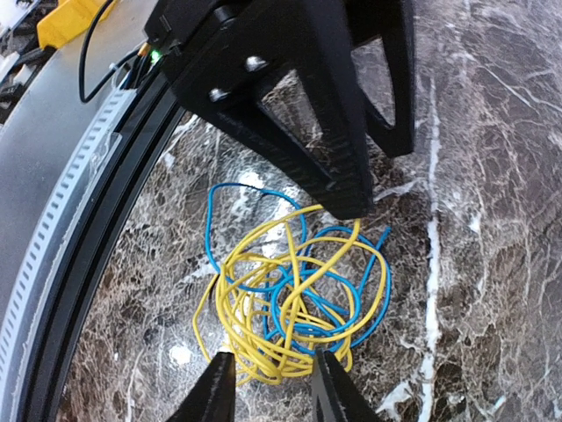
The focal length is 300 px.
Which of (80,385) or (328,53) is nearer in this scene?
(328,53)

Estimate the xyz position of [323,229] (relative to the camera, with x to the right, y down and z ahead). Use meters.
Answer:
(0.027, 0.010, 0.158)

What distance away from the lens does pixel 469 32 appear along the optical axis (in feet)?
0.601

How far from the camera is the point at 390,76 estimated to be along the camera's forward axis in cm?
11.7

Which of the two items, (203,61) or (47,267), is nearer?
(203,61)

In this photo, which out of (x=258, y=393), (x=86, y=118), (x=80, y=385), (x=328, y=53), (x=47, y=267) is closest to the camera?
(x=328, y=53)

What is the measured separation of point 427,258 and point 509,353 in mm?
69

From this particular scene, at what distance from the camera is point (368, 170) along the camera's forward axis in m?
0.094

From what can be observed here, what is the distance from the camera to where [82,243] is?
0.210m

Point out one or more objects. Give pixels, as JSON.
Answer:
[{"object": "cables", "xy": [290, 290]}]

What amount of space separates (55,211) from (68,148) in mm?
77

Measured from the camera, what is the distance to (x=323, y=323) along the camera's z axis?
138 millimetres

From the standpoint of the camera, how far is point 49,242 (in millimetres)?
223

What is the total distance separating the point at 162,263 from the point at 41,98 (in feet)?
1.395

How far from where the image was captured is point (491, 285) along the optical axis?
0.121 meters

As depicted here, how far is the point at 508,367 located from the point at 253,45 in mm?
173

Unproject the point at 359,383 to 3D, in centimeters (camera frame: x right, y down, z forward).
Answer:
(4.2, 8.2, 12.4)

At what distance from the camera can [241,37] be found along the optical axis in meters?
0.071
